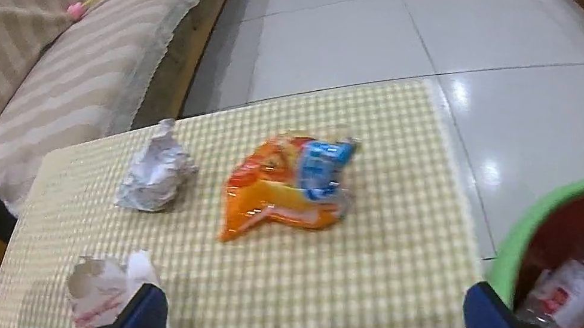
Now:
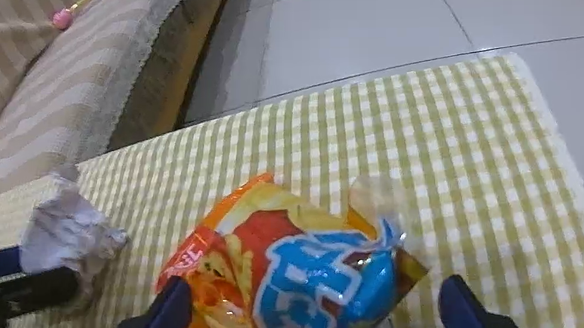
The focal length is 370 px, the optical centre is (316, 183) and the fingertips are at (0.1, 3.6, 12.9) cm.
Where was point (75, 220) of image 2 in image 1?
[171, 151]
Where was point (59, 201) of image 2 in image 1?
[161, 139]
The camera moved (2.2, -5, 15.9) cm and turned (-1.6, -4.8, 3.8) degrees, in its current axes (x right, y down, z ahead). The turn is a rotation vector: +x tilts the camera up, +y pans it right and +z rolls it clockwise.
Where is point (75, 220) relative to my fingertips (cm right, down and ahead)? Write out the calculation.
Same point in image 1: (171, 151)
Lens distortion: too large to triangulate
Estimated depth ≈ 16.3 cm
Right of the camera ≈ -12.6 cm
Down from the camera ≈ 2.0 cm
Offset = (right, down, depth) - fingertips = (-12.6, 2.0, 16.3) - (0.1, 3.6, 12.9) = (-12.7, -1.6, 3.4) cm
Is that point where the fingertips would close? no
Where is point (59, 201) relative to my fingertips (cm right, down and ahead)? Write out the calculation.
Same point in image 1: (161, 139)
Lens distortion: too large to triangulate
Estimated depth ≈ 15.6 cm
Right of the camera ≈ -13.2 cm
Down from the camera ≈ 1.0 cm
Offset = (right, down, depth) - fingertips = (-13.2, 1.0, 15.6) - (0.1, 3.6, 12.9) = (-13.3, -2.6, 2.7) cm
Is that point where the fingertips would close? no
